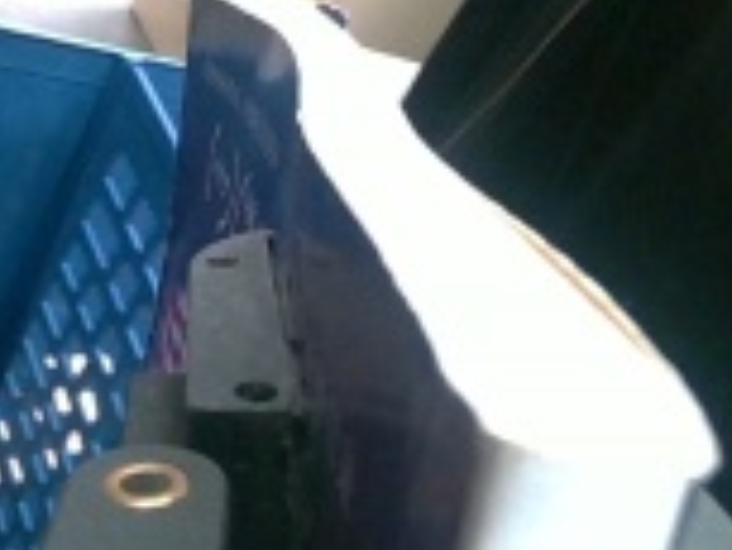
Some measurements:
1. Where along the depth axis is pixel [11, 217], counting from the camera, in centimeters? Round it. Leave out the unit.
33
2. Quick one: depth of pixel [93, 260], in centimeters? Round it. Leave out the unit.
31
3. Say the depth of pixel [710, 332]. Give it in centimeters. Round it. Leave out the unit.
172
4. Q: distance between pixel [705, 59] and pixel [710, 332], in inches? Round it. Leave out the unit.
17
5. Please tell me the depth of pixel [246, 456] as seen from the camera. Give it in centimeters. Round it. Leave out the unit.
8
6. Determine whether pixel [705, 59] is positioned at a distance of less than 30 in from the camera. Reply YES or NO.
NO
